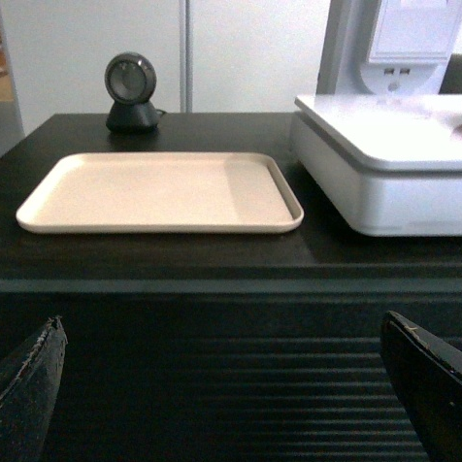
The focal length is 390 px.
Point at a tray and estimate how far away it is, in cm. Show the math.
Pixel: (113, 191)
Endpoints: (32, 192), (292, 192)
Size in pixels = 292 - 32 = 260 px
Real size ≈ 30.3 cm
Depth = focal length * real size / size in pixels = 390 * 30.3 / 260 = 45.5 cm
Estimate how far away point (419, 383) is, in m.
0.084
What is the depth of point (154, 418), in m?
0.437
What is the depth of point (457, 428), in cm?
7.5
